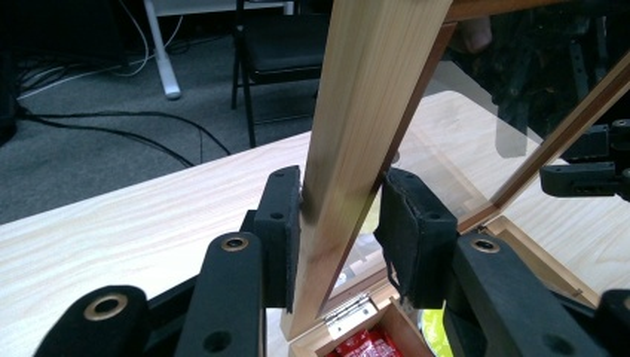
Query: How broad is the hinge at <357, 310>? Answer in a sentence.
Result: Width-wise, the hinge at <357, 310> comes in at 16 millimetres.
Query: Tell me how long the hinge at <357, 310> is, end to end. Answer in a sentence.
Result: Measured end to end, the hinge at <357, 310> is approximately 35 millimetres.
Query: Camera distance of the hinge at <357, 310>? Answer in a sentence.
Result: Judging by eye, the hinge at <357, 310> is 227 millimetres from the camera.
